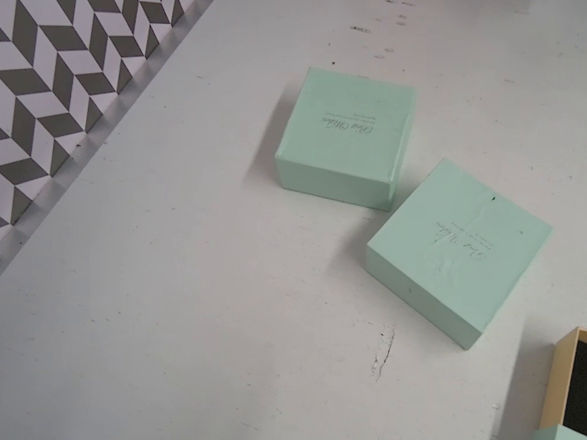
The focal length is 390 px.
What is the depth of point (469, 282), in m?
0.24
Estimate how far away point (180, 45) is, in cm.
38.7
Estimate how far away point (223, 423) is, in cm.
24.4
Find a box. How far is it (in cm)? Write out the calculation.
Position in the image: (338, 158)
Opposite edges: (330, 197), (357, 77)
Size in pixels = sqrt((357 - 330)^2 + (197 - 77)^2) = 123 px
True size: about 9.2 cm
Depth = focal length * true size / size in pixels = 390 * 9.2 / 123 = 29.2 cm
